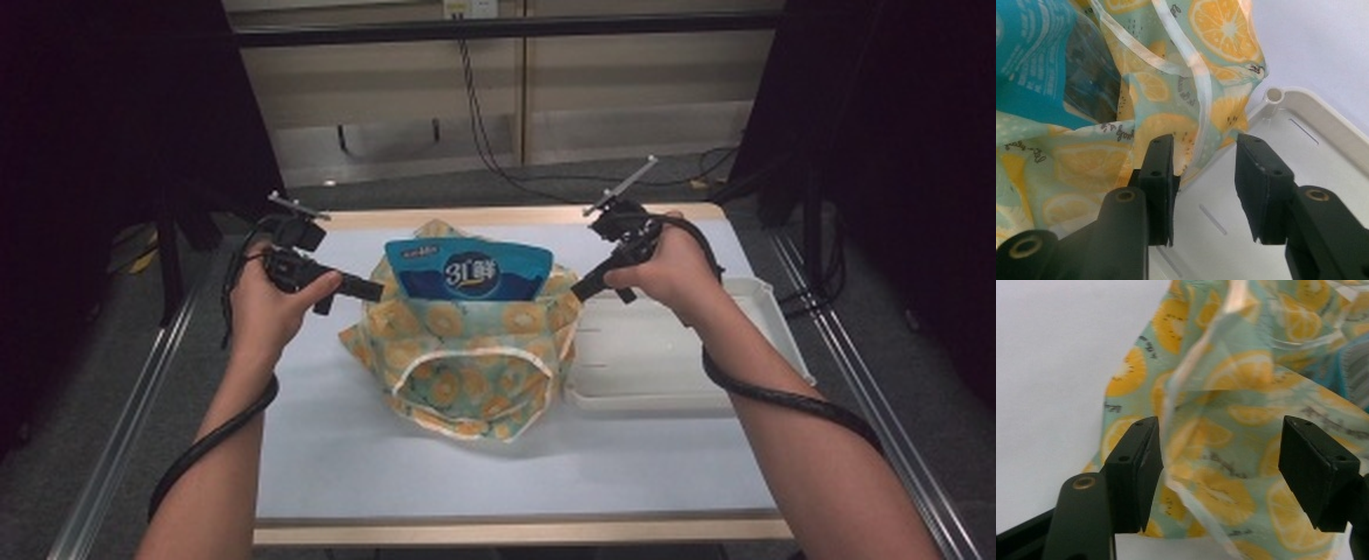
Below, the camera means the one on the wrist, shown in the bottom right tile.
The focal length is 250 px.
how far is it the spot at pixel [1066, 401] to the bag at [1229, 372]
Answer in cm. 16.3 centimeters
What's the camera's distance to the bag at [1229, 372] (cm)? 14.0 centimeters
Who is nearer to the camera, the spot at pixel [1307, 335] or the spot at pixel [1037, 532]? the spot at pixel [1037, 532]
